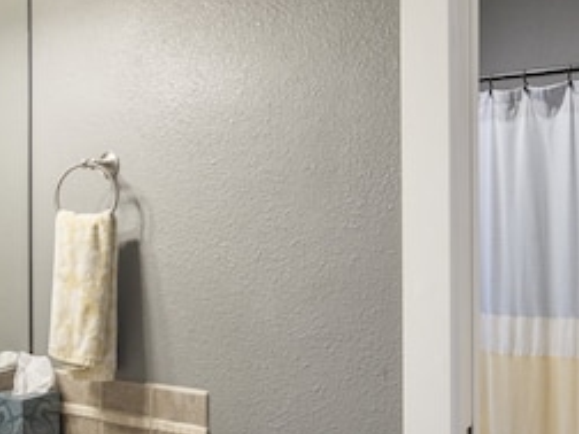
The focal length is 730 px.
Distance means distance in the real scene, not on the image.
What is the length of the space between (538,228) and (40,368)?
5.42ft

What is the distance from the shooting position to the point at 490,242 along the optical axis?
8.35 ft

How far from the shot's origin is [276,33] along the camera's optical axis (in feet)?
4.88

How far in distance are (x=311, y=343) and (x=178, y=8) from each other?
0.78 m

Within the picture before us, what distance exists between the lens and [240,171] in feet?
4.96

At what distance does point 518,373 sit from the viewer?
7.98 feet

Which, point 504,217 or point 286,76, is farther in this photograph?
point 504,217

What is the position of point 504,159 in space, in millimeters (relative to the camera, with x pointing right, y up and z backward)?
(740, 191, -2550)

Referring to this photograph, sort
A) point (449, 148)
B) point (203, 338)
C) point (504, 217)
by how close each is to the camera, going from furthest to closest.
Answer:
point (504, 217) → point (203, 338) → point (449, 148)

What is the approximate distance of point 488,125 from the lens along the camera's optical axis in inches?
102

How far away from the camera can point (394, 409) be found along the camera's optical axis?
1314 mm

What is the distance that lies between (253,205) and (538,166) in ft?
4.45

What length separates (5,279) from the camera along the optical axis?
1.77 meters

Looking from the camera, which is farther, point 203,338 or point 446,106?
point 203,338

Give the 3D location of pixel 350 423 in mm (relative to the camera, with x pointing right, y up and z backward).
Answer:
(117, -397, -1361)

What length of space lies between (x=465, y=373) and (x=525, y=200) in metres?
1.35

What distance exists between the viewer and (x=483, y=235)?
2.57 m

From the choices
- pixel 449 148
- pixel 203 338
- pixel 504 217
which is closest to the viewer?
pixel 449 148

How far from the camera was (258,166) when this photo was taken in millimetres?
1489

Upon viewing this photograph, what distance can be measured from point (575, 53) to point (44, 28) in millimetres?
1975

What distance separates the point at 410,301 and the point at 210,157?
21.0 inches

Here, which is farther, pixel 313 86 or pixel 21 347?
pixel 21 347

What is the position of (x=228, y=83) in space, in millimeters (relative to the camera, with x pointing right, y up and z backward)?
(-125, 269, -1538)
